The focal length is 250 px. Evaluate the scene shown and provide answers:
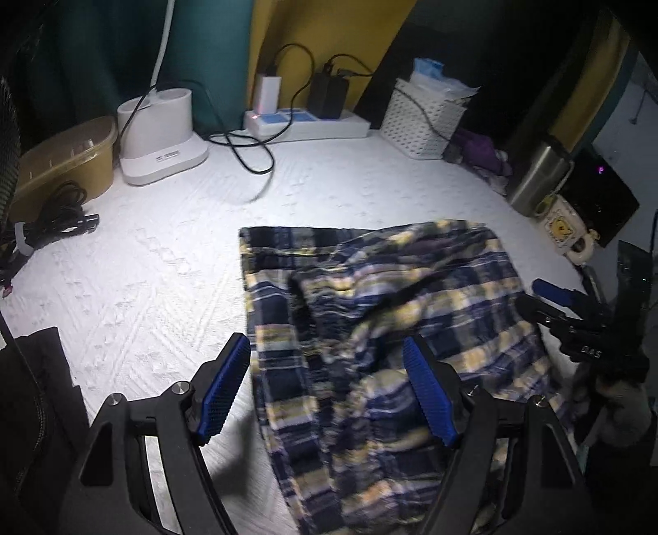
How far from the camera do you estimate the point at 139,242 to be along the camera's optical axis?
161mm

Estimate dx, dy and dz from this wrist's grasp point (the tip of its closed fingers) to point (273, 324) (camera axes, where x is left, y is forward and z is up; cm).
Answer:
(3.2, 1.5, 0.4)

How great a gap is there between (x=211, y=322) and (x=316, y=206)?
0.145 metres

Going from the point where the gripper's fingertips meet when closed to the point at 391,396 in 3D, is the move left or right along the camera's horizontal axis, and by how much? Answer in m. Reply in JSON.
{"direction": "right", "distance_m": 0.039}

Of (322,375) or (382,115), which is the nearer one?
(322,375)

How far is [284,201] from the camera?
0.230 m

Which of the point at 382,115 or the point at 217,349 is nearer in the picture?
the point at 217,349

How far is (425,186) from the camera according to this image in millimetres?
321

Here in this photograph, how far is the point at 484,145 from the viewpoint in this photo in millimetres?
385

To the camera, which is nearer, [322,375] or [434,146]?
[322,375]

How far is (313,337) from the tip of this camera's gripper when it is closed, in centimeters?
2.1

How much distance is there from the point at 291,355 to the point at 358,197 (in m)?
0.185

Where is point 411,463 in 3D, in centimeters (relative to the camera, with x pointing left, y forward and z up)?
(-4.8, 10.9, -11.1)

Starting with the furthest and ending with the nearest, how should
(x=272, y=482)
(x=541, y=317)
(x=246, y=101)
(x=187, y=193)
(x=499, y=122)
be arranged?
1. (x=499, y=122)
2. (x=246, y=101)
3. (x=187, y=193)
4. (x=541, y=317)
5. (x=272, y=482)

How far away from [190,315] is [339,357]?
0.098 meters

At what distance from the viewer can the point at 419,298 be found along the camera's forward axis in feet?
0.572

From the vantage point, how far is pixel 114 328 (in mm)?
118

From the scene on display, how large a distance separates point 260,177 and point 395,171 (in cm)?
18.8

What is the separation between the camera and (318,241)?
18.8cm

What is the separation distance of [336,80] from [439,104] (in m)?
0.155

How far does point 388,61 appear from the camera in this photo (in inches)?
11.43

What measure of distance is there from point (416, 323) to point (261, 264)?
11.4 cm

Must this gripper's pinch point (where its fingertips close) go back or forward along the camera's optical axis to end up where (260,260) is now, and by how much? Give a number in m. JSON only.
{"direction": "forward", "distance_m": 0.035}

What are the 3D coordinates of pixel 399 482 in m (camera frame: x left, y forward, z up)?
(-0.041, 0.102, -0.119)

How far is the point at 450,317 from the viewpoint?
0.566 feet

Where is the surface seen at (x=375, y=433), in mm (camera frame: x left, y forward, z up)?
(-27, 120, -91)

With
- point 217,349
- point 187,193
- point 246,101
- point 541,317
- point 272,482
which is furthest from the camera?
point 246,101
